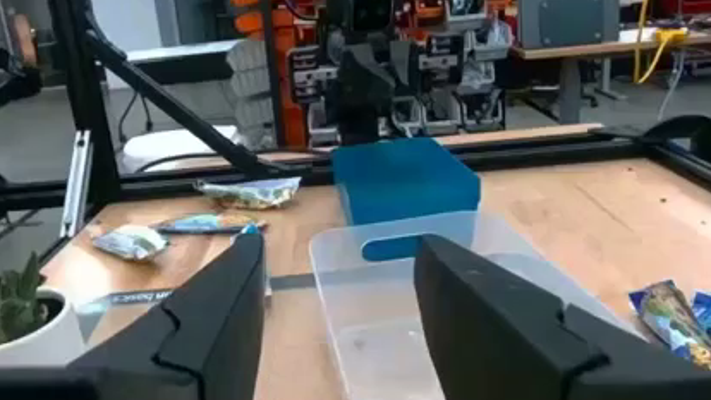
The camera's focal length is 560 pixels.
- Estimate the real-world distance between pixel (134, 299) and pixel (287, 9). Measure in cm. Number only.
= 226.3
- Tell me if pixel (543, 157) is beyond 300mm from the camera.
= Yes
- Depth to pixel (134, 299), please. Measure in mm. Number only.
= 502
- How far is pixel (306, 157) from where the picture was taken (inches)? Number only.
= 31.6
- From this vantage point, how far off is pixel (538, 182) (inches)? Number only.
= 28.0
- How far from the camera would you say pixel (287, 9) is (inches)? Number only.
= 99.9
